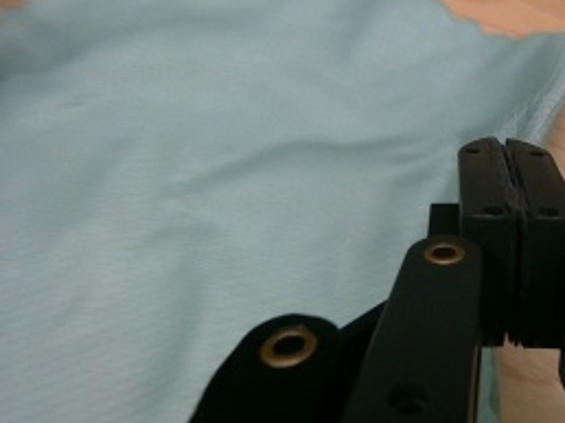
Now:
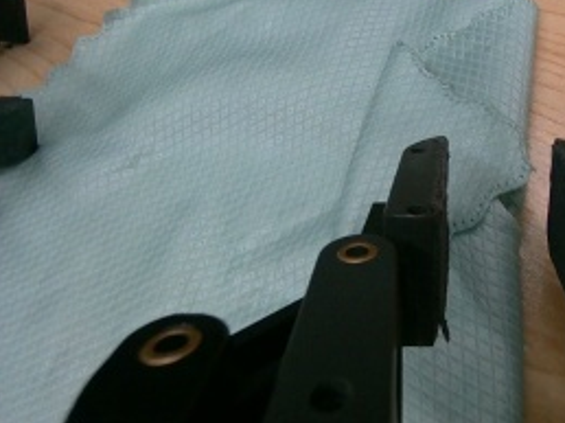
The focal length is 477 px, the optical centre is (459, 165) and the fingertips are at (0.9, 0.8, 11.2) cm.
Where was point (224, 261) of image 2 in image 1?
[156, 190]
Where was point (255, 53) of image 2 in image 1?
[202, 19]
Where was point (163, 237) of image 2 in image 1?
[100, 166]
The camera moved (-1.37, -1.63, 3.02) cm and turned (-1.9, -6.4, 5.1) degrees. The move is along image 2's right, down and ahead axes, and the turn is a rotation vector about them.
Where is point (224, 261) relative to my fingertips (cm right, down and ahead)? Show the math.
In image 1: (156, 190)
Lens distortion: small
Corrected for the turn = (156, 190) rotated by (1.9, 6.4, -5.1) degrees = (229, 196)
Shift in y = 196 - 261 = -65 px
Pixels from centre = 196 - 165 = 31 px
Depth = (focal length · move down - pixels from centre · move ahead) / shift = (477 · (-1.63) - 31 · 3.02) / (-65) = (-777.51 - 93.62) / (-65) = -871.13 / (-65) = 13.4 cm
Right of the camera = (x - centre x) · depth / focal length = (224 - 459) · 13.4 / 477 = -6.6 cm
Down from the camera = (y - centre y) · depth / focal length = (261 - 165) · 13.4 / 477 = 2.7 cm
From the fingertips = (right, down, depth) - fingertips = (-6.6, 2.7, 13.4) - (0.9, 0.8, 11.2) = (-7.5, 1.9, 2.2) cm
Between the fingers? no
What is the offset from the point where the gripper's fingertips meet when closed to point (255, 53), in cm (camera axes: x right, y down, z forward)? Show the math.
In image 1: (202, 19)
Lens distortion: small
Corrected for the turn = (202, 19) rotated by (1.9, 6.4, -5.1) degrees = (253, 30)
Shift in y = 30 - 53 = -23 px
Pixels from centre = 30 - 165 = -135 px
Depth = (focal length · move down - pixels from centre · move ahead) / shift = (477 · (-1.63) - (-135) · 3.02) / (-23) = (-777.51 - (-407.7)) / (-23) = -369.81 / (-23) = 16.1 cm
Right of the camera = (x - centre x) · depth / focal length = (255 - 459) · 16.1 / 477 = -6.9 cm
Down from the camera = (y - centre y) · depth / focal length = (53 - 165) · 16.1 / 477 = -3.8 cm
From the fingertips = (right, down, depth) - fingertips = (-6.9, -3.8, 16.1) - (0.9, 0.8, 11.2) = (-7.8, -4.6, 4.9) cm
Between the fingers? no
